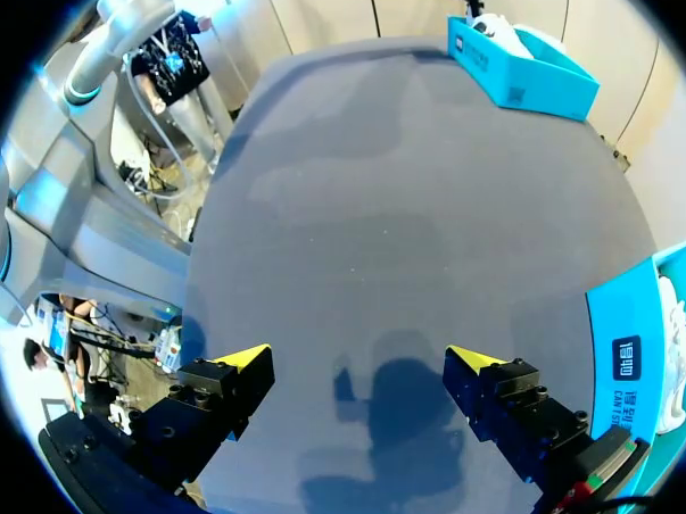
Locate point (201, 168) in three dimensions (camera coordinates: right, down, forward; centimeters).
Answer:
(-130.1, -80.6, 181.2)

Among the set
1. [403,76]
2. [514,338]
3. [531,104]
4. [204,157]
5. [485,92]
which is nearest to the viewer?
[514,338]

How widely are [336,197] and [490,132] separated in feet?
1.032

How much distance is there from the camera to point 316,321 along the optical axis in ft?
0.949

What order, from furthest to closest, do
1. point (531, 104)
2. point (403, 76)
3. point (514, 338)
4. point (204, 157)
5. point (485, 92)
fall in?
1. point (204, 157)
2. point (403, 76)
3. point (485, 92)
4. point (531, 104)
5. point (514, 338)

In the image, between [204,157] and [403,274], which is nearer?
[403,274]

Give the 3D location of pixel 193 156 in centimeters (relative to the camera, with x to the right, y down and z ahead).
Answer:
(-157.0, -105.0, 198.8)

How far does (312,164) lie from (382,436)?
0.419 m

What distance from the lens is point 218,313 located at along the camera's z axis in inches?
12.95

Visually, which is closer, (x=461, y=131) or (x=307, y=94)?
(x=461, y=131)

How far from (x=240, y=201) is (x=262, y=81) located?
22.49 inches

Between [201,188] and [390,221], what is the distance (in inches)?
76.17

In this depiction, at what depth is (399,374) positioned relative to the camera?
24.3cm

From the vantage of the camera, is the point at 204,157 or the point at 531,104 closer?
the point at 531,104

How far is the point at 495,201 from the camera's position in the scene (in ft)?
0.947

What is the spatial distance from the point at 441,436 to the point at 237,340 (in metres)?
0.297

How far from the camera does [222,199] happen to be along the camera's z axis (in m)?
0.421

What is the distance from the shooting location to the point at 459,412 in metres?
0.207

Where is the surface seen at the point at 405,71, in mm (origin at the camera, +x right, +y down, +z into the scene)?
(152, -488, 470)

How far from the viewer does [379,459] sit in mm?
206

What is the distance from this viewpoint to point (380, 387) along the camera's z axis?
9.54 inches

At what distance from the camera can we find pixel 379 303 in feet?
0.917

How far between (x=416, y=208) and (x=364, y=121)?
0.227 meters
